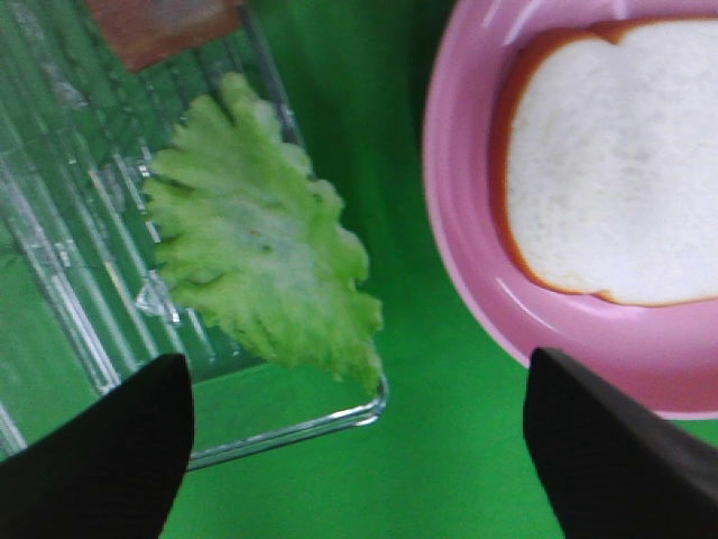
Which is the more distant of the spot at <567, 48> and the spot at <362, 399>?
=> the spot at <362, 399>
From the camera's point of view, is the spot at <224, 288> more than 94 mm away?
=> yes
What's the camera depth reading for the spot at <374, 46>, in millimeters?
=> 197 mm
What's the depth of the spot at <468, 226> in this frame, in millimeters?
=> 203 mm
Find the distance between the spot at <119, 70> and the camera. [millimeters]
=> 198 mm
